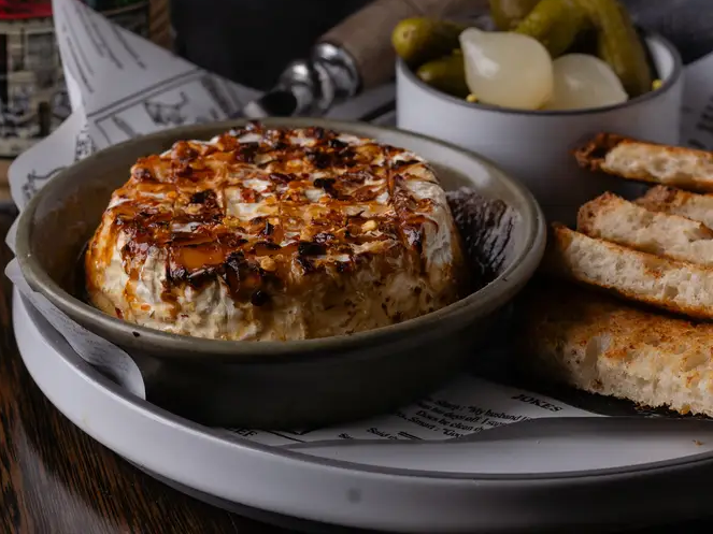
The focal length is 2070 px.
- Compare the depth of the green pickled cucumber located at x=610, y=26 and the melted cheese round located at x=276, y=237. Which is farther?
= green pickled cucumber
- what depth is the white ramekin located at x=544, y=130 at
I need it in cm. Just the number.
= 58.7
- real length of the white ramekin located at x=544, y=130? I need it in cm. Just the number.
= 8.0
